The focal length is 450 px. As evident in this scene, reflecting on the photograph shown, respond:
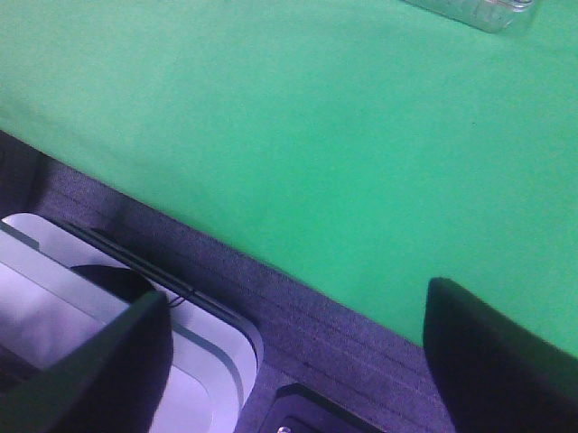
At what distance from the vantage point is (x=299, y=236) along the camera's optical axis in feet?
1.095

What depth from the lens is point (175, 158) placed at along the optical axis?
34.7cm

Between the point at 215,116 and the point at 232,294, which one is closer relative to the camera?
the point at 215,116

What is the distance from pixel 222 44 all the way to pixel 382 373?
848 mm

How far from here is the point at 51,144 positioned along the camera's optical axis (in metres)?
0.357

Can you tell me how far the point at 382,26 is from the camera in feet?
1.160

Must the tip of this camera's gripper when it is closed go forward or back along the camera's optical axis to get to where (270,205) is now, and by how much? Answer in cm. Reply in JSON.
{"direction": "forward", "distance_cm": 21.8}

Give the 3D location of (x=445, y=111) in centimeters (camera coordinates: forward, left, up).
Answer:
(34.2, -11.8, 6.7)

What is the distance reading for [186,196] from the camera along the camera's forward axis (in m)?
0.342

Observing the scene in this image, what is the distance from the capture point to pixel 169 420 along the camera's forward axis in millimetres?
491

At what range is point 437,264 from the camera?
32.6cm

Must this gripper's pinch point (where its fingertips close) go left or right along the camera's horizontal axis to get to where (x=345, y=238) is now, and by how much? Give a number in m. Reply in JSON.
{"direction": "right", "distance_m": 0.041}

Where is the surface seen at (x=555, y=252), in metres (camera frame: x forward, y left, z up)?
(0.323, -0.189, -0.037)

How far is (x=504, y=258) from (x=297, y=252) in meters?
0.147

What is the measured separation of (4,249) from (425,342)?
556mm

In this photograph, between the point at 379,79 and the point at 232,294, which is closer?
the point at 379,79

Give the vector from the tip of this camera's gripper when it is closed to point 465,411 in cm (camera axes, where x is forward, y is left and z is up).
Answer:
(-2.3, -3.7, -1.4)

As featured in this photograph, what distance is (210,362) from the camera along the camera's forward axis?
1.688 ft

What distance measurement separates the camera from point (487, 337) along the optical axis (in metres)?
0.088

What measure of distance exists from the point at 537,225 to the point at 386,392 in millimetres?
774

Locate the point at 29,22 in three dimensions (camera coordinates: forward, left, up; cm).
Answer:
(36.9, 21.0, 14.4)

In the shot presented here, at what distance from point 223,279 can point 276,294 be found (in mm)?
128

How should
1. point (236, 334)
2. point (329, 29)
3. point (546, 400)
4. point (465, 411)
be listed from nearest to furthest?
point (546, 400) → point (465, 411) → point (329, 29) → point (236, 334)

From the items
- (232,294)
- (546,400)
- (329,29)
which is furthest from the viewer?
(232,294)

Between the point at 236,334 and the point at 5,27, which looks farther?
the point at 236,334

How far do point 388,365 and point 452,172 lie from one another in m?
0.767

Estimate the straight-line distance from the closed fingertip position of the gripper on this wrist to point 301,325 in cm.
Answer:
93.6
